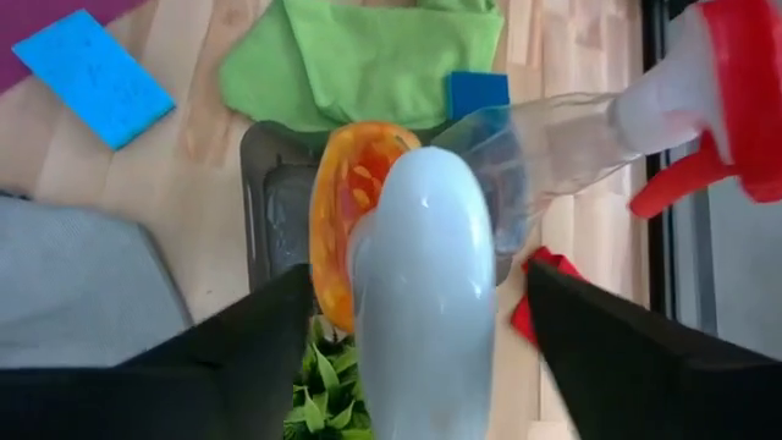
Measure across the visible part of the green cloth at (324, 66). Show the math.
Actual size ≈ 25.8 cm
Endpoints: (221, 66), (490, 66)
Size in the image = 490 − 221 = 269 px
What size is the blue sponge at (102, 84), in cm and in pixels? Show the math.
Actual size ≈ 10.8 cm
Endpoints: (46, 28), (146, 128)
Size in the image = √((146 − 46)² + (128 − 28)²) = 141 px
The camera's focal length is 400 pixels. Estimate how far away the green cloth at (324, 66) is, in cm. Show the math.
Depth = focal length × actual size ÷ size in the image = 400 × 25.8 ÷ 269 = 38.4 cm
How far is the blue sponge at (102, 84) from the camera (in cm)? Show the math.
Depth = focal length × actual size ÷ size in the image = 400 × 10.8 ÷ 141 = 30.6 cm
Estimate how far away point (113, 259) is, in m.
0.31
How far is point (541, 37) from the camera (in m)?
0.46
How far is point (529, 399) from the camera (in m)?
0.38
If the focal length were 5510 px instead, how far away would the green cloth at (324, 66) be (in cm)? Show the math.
Depth = focal length × actual size ÷ size in the image = 5510 × 25.8 ÷ 269 = 528.5 cm
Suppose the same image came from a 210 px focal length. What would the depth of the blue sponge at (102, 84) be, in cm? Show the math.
Depth = focal length × actual size ÷ size in the image = 210 × 10.8 ÷ 141 = 16.1 cm
